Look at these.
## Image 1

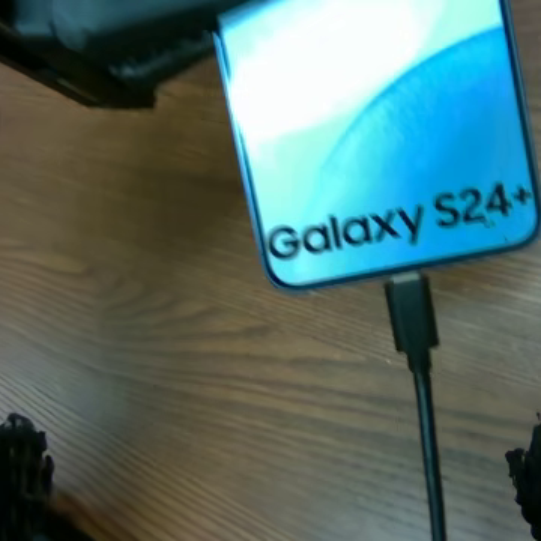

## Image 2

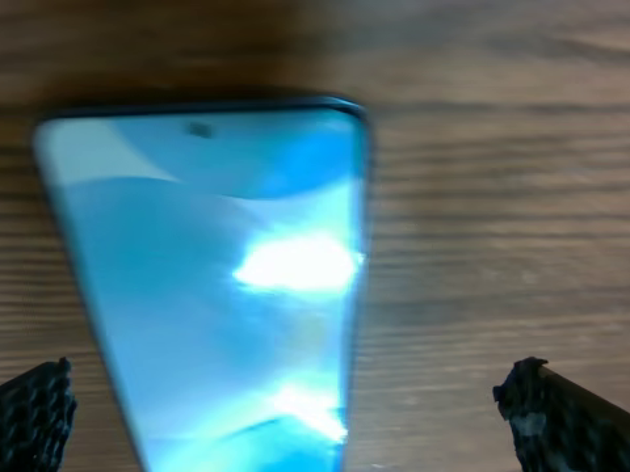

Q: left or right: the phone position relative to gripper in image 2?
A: Left.
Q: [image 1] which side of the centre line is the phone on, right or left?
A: Right.
